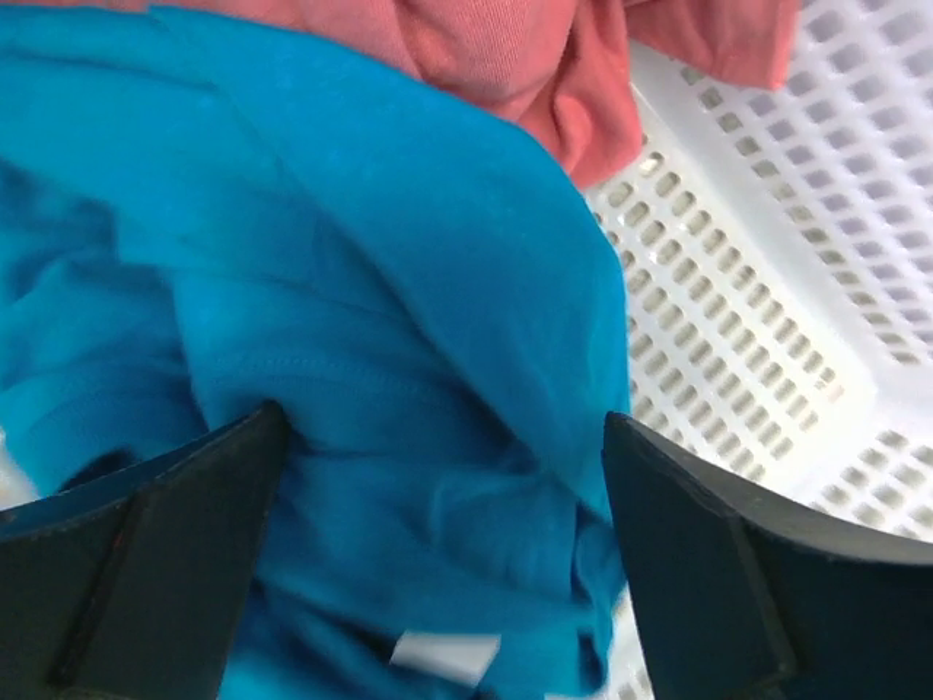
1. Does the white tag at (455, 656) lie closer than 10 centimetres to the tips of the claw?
Yes
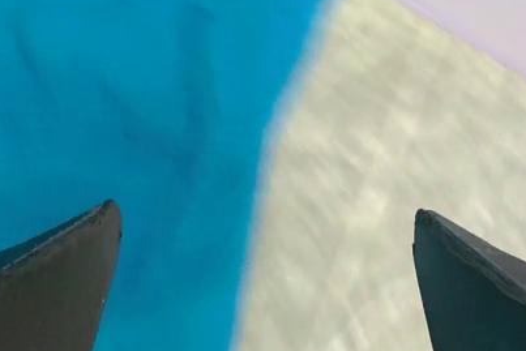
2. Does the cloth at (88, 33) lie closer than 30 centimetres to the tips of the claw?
Yes
